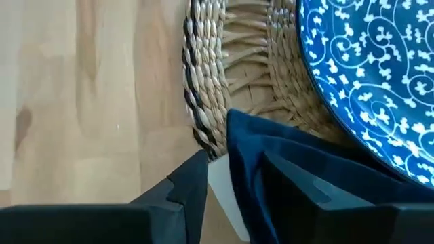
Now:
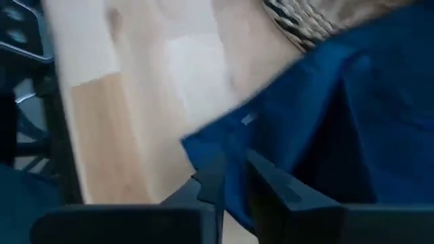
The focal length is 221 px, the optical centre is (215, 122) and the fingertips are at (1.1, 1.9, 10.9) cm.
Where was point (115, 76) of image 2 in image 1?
[6, 192]
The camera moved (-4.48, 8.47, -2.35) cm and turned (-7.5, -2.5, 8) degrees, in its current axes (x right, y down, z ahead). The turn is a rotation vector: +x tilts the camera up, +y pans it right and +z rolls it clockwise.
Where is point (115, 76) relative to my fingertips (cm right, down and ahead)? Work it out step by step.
Match in image 1: (6, 192)
Lens distortion: small
Without the rotation = (6, 192) rotated by (7.5, 2.5, -8) degrees = (40, 185)
Parallax in y = 185 - 76 = 109 px
Pixels from centre = 185 - 122 = 63 px
Depth = (focal length · move down - pixels from centre · move ahead) / parallax = (221 · 8.47 - 63 · (-2.35)) / 109 = (1871.87 - (-148.05)) / 109 = 2019.92 / 109 = 18.5 cm
Right of the camera = (x - centre x) · depth / focal length = (115 - 215) · 18.5 / 221 = -8.4 cm
Down from the camera = (y - centre y) · depth / focal length = (76 - 122) · 18.5 / 221 = -3.9 cm
From the fingertips = (right, down, depth) - fingertips = (-8.4, -3.9, 18.5) - (1.1, 1.9, 10.9) = (-9.5, -5.8, 7.6) cm
Would closing now pinch that exact spot? no
